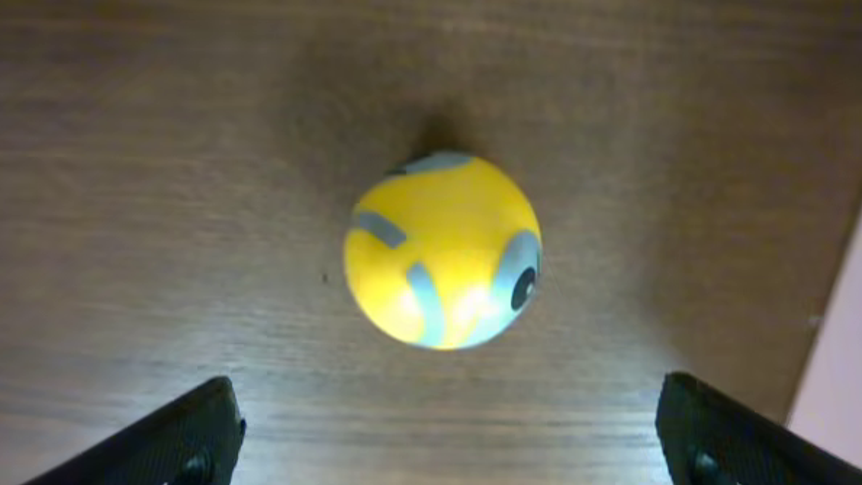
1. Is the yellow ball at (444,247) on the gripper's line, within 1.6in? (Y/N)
Y
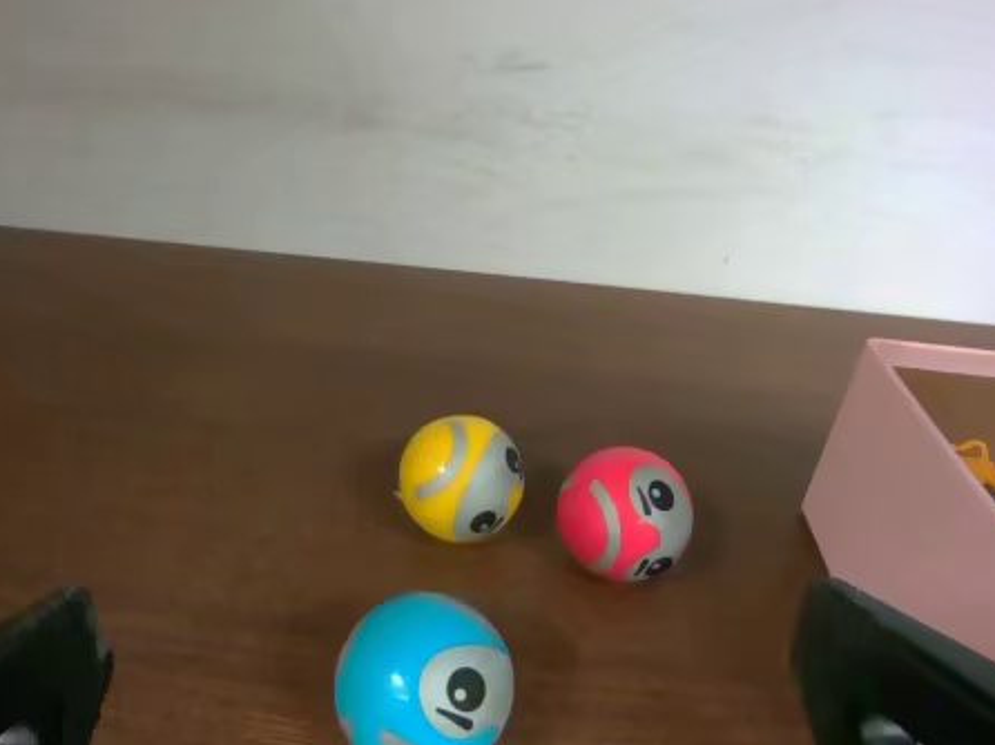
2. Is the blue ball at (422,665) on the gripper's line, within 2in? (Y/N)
N
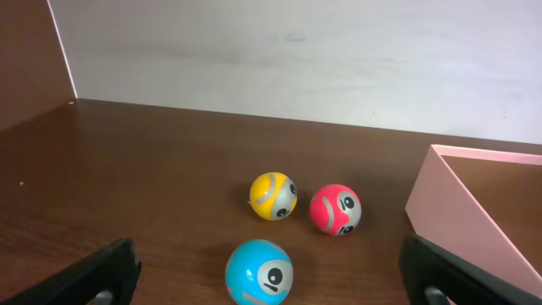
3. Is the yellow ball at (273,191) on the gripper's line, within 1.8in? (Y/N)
N
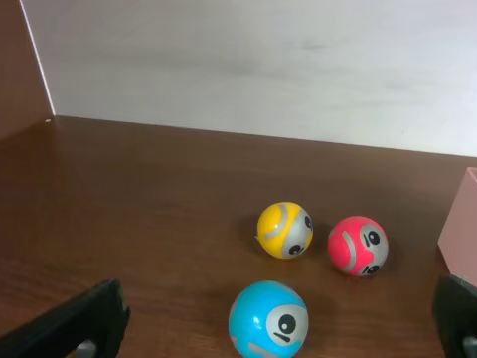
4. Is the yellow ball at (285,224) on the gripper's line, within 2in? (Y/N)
N
